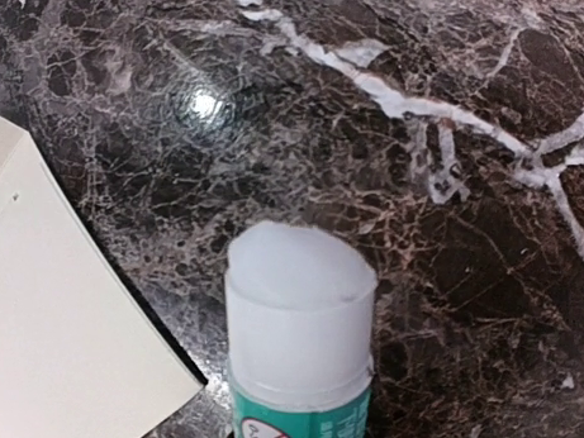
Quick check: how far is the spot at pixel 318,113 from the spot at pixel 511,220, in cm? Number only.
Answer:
5.9
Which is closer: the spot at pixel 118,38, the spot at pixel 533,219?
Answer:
spot at pixel 533,219
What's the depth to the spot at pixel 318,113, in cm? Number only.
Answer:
11.5
